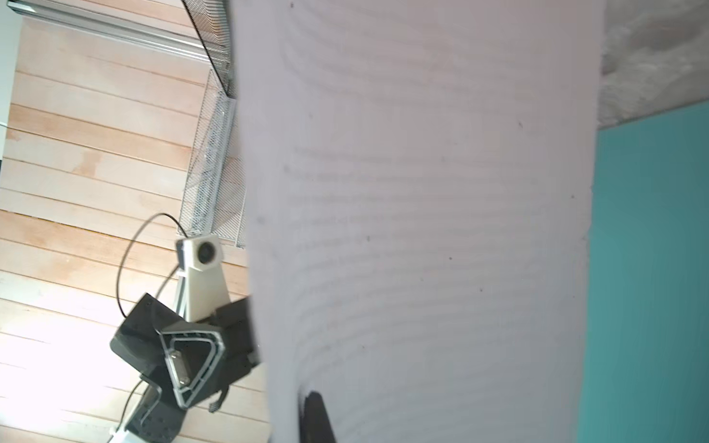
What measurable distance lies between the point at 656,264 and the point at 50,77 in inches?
41.45

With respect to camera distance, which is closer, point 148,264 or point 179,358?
point 179,358

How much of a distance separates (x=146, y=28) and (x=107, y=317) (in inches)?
25.74

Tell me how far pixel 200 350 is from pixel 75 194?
71.3 centimetres

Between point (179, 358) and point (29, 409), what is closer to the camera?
point (179, 358)

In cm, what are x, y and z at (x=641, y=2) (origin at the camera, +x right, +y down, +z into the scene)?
(20.2, -14.7, 28.2)

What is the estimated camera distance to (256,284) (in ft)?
0.288

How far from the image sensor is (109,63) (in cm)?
68.4

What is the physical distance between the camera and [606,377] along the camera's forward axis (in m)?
0.238

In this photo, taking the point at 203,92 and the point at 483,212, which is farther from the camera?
the point at 203,92

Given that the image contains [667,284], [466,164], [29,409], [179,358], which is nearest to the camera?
[466,164]

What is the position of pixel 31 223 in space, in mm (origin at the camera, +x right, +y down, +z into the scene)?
(-785, 4, 651)

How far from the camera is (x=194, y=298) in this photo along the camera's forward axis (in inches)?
11.80

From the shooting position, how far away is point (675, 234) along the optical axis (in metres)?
0.223

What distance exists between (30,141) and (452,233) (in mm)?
978

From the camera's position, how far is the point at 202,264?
300 millimetres

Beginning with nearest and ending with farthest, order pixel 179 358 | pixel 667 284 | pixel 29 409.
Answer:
pixel 667 284, pixel 179 358, pixel 29 409

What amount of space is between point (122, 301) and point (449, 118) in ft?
2.790

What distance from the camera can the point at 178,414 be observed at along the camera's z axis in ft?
1.094

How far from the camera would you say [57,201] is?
66.5 cm

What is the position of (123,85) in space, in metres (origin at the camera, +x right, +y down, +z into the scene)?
(-0.554, -0.308, 0.693)

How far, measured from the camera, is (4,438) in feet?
2.065

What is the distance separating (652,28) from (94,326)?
1.002 m
